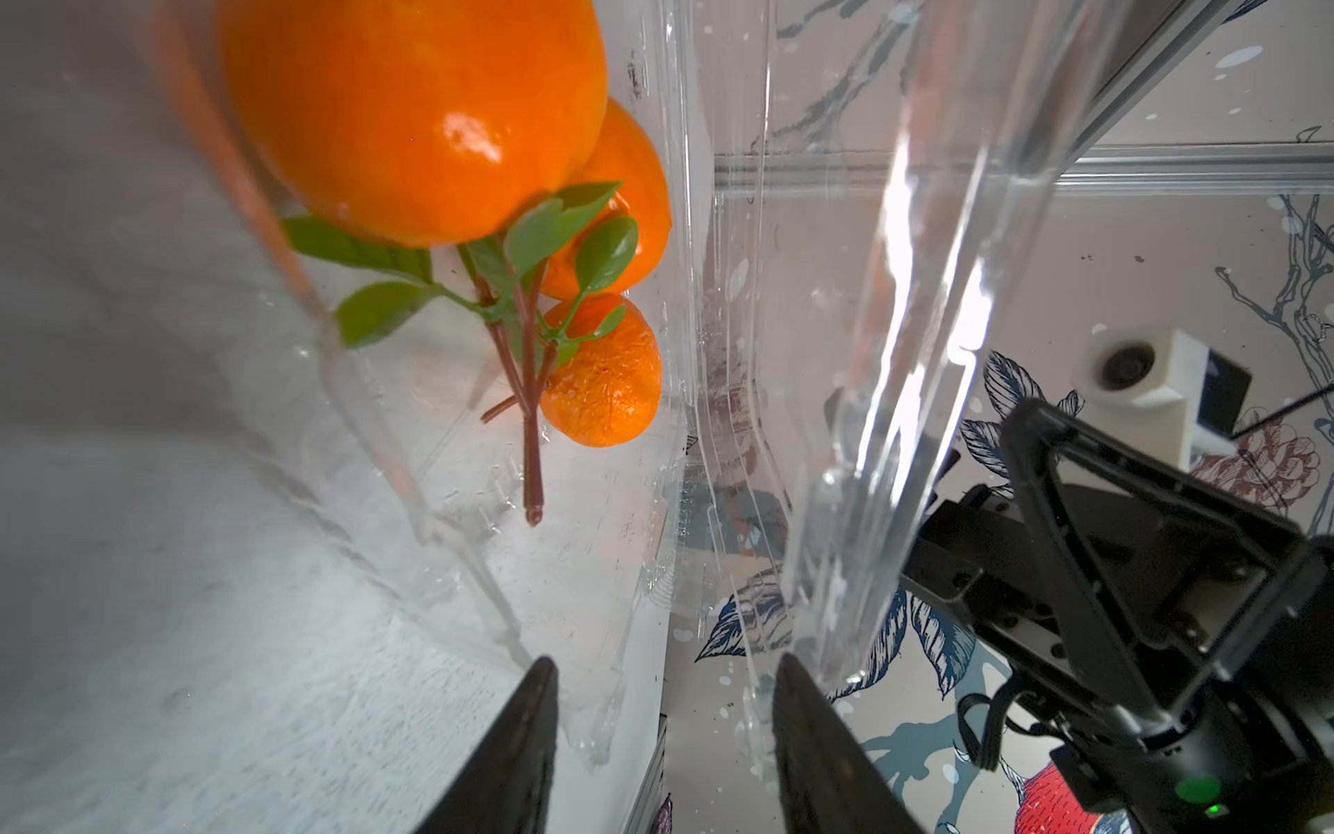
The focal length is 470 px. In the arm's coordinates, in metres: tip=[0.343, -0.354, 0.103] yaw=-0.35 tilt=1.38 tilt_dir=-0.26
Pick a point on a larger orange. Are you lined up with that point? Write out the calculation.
Larger orange: at (419, 111)
Spot straight below the gripper: (312, 609)
Gap right in the image ≈ 0.003 m
Gap up in the image ≈ 0.095 m
Image right, in the arm's axes = (cos(yaw), sin(yaw)) = (cos(-0.35), sin(-0.35)) = (0.939, -0.343)
Image up, in the arm's axes = (-sin(yaw), cos(yaw)) = (0.343, 0.939)
Move = gap right * image right + gap up * image up = 0.003 * (0.939, -0.343) + 0.095 * (0.343, 0.939) = (0.035, 0.088) m
Goal = tip + move = (0.343, -0.354) + (0.035, 0.088) = (0.378, -0.266) m
Length of the move = sqrt(0.035^2 + 0.088^2) = 0.095 m
Lined up (within 0.02 m)? 0.095 >= 0.02, so no
